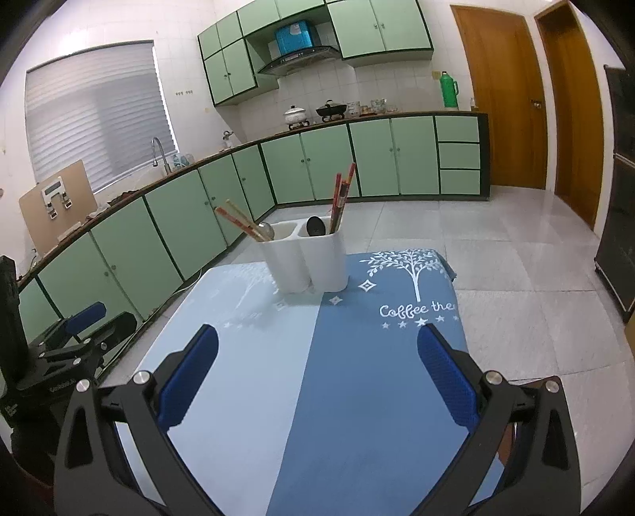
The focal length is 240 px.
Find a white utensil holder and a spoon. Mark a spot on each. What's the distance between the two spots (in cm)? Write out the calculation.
White utensil holder: pixel (325, 255), depth ≈ 40.3 cm
Spoon: pixel (316, 228), depth ≈ 43.5 cm
Difference across the image ≈ 5.1 cm
Depth difference = 43.5 − 40.3 = 3.2 cm
Straight-line distance = √(difference across the image² + depth difference²) = √(5.1² + 3.2²) = 6.0 cm
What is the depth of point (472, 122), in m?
1.399
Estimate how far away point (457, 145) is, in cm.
157.0
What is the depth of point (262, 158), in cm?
231.5
